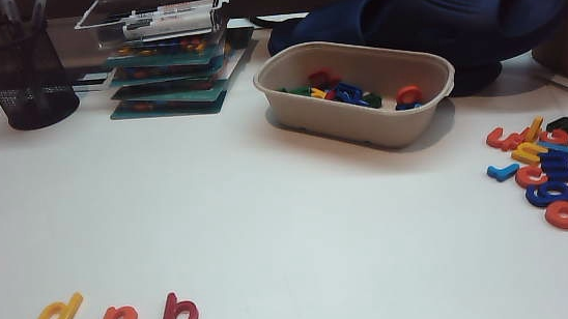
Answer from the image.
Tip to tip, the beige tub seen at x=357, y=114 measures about 17.7 centimeters.
